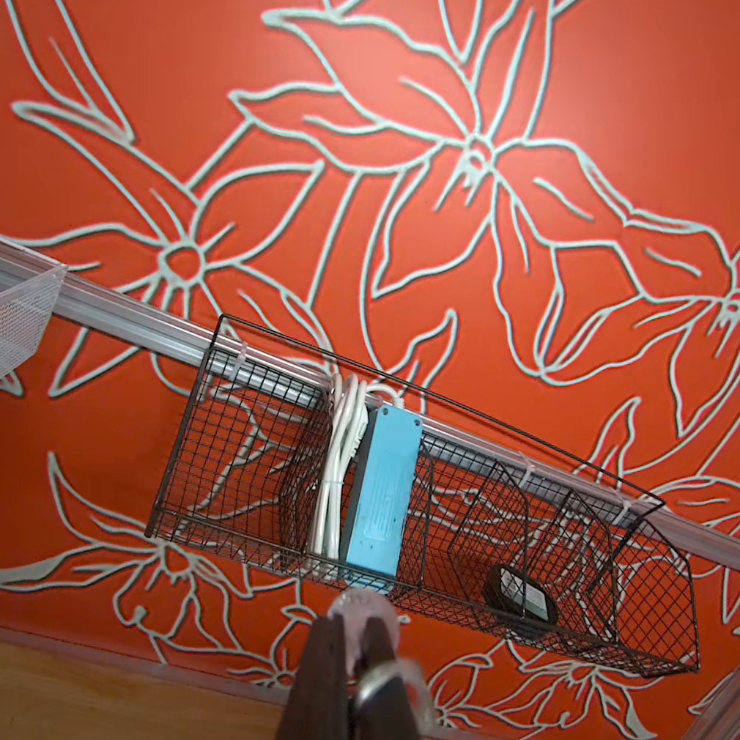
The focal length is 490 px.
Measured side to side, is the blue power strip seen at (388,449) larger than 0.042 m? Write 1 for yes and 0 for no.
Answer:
1
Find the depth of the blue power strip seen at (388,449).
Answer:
About 0.471 m.
